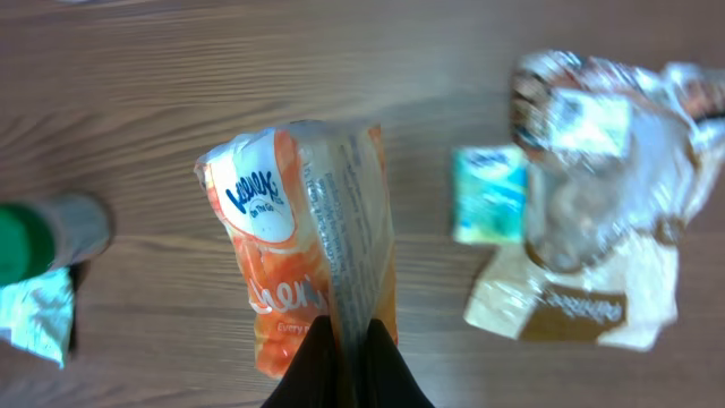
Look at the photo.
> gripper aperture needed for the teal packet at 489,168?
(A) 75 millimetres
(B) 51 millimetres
(B)
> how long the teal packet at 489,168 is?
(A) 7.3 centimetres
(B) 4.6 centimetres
(A)
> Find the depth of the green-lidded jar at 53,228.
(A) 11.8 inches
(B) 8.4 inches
(A)
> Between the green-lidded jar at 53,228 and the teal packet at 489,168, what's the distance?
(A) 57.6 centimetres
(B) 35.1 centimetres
(B)
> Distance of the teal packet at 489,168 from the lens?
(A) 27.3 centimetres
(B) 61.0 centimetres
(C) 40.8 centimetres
(A)
